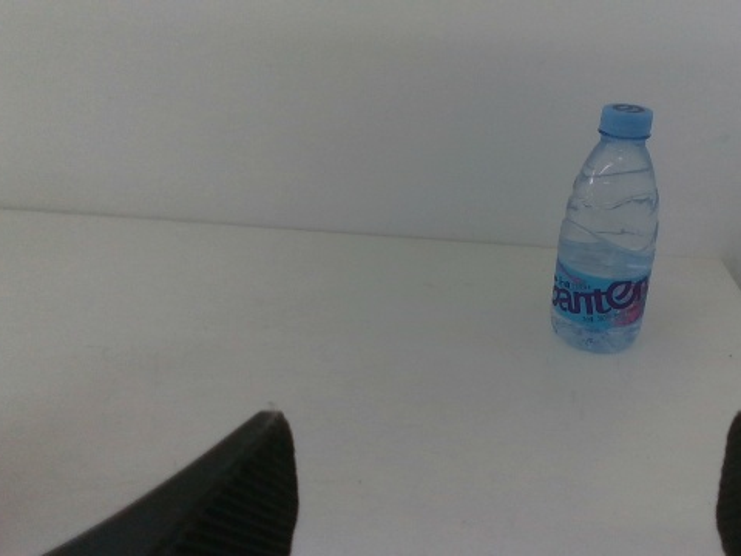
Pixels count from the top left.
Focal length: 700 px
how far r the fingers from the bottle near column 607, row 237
34 cm
